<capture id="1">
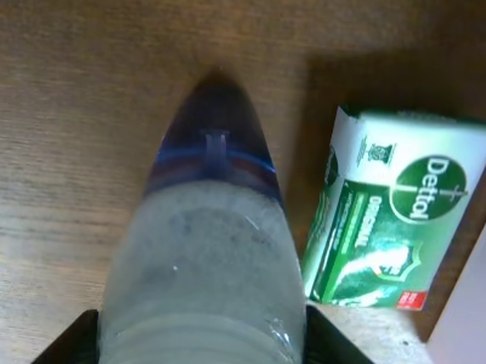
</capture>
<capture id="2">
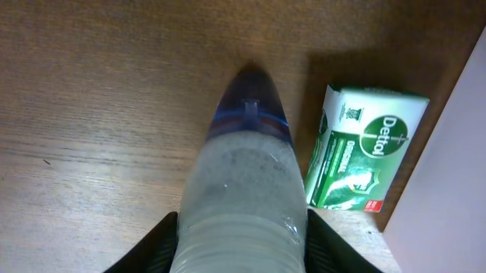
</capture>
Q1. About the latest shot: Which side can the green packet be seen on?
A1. right

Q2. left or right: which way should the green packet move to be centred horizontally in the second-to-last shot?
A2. left

